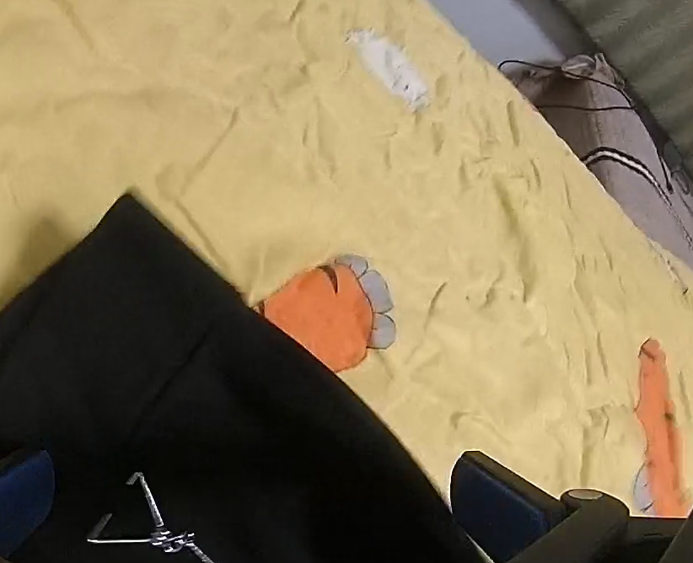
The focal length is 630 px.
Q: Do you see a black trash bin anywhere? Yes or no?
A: No
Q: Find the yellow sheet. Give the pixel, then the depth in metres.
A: (x=17, y=94), 0.199 m
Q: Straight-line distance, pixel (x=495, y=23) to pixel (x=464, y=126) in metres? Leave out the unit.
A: 0.845
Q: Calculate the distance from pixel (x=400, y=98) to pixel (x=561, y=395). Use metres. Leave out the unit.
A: 0.209
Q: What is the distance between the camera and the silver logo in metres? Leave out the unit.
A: 0.162
